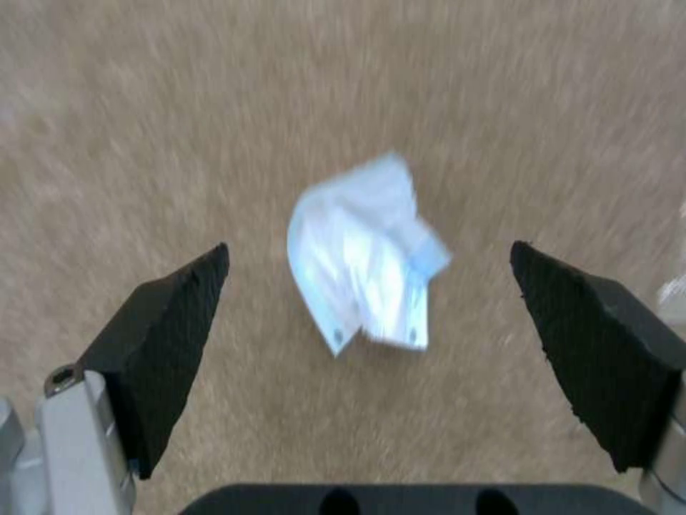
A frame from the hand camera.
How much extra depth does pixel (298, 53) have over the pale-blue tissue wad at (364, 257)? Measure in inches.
By about 4.4 inches.
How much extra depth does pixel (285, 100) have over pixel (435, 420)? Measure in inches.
By about 3.8 inches.
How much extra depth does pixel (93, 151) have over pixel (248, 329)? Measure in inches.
By about 3.2 inches.
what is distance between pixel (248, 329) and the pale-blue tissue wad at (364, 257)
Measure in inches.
Best guess: 4.6 inches.
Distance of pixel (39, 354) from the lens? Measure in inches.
The camera is 13.0 inches from pixel (39, 354).
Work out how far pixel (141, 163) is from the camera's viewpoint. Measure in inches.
That's 14.4 inches.
